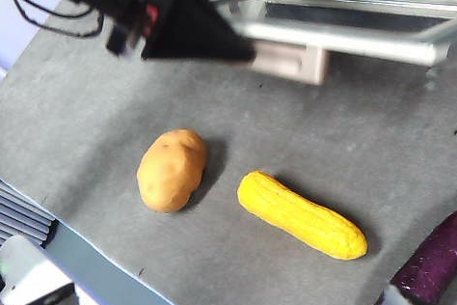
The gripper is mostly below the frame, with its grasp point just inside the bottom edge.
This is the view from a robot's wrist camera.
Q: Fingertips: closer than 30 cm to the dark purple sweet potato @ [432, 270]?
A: yes
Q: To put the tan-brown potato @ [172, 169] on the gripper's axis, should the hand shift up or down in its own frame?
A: down
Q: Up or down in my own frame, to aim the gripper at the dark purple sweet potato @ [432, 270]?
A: down
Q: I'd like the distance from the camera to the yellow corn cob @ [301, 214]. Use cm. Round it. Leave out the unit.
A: 36
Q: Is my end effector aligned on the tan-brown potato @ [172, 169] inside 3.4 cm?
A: no
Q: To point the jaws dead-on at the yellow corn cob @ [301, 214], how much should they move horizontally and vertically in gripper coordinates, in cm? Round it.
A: right: 6 and down: 6
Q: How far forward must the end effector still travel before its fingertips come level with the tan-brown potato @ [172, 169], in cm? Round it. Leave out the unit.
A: 30
